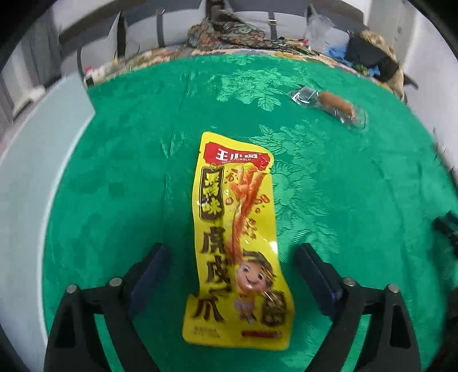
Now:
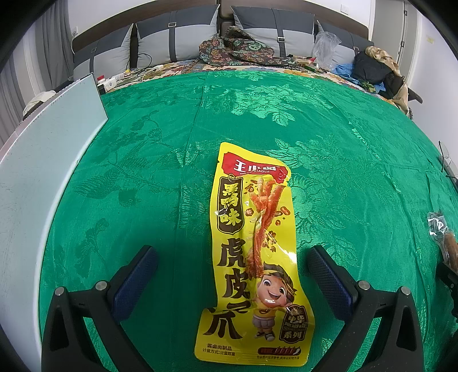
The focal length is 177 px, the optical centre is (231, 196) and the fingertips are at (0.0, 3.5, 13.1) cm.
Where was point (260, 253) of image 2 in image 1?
[239, 241]
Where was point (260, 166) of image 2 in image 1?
[242, 154]
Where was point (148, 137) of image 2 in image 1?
[134, 128]
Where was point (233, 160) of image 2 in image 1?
[215, 150]
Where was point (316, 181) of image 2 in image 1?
[299, 168]
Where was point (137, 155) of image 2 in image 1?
[124, 148]
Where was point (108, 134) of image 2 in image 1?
[96, 128]
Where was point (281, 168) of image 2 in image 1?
[263, 155]
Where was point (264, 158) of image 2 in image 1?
[247, 145]
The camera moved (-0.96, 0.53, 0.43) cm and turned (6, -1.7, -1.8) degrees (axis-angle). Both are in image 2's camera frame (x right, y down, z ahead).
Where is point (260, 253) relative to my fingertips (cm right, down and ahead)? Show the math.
In image 1: (239, 241)
Lens distortion: small
Corrected for the turn = (239, 241) rotated by (-6, 1.7, 1.8) degrees = (243, 262)
Shift in x = 243 - 260 = -17 px
Pixels from centre = 243 - 231 = 12 px
Depth = (focal length * move right - pixels from centre * move ahead) / shift = (177 * (-0.96) - 12 * 0.43) / (-17) = (-169.92 - 5.16) / (-17) = -175.08 / (-17) = 10.3 cm
Right of the camera ~ 1.8 cm
Down from the camera ~ 3.5 cm
From the fingertips = (right, down, depth) - fingertips = (1.8, 3.5, 10.3) - (0.0, 3.5, 13.1) = (1.8, 0.0, -2.8) cm
Between the fingers? maybe
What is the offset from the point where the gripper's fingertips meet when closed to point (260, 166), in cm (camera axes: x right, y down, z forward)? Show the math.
In image 1: (242, 154)
Lens distortion: small
Corrected for the turn = (242, 154) rotated by (-6, 1.7, 1.8) degrees = (248, 174)
Shift in x = 248 - 260 = -12 px
Pixels from centre = 248 - 231 = 17 px
Depth = (focal length * move right - pixels from centre * move ahead) / shift = (177 * (-0.96) - 17 * 0.43) / (-12) = (-169.92 - 7.31) / (-12) = -177.23 / (-12) = 14.8 cm
Right of the camera = (x - centre x) * depth / focal length = (260 - 231) * 14.8 / 177 = 2.4 cm
Down from the camera = (y - centre y) * depth / focal length = (166 - 196) * 14.8 / 177 = -2.5 cm
From the fingertips = (right, down, depth) - fingertips = (2.4, -2.5, 14.8) - (0.0, 3.5, 13.1) = (2.4, -6.0, 1.7) cm
Between the fingers? no
